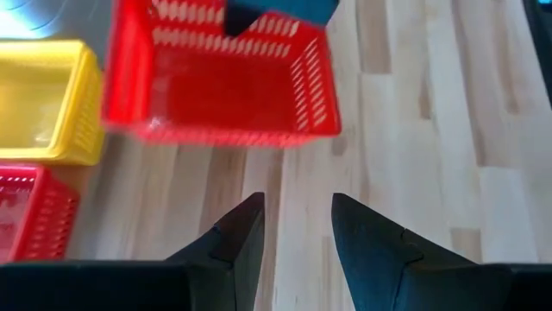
Tell me: does a rightward step of the gripper take it away from the red basket at (39,202)? Answer yes or no.
Yes
Please determine whether the yellow basket at (50,73) is within 200 mm of the gripper's fingertips in straight-line distance. Answer yes or no.
No
To drag the red basket at (39,202) across to the yellow basket at (50,73), does it go up or down in the image?
up
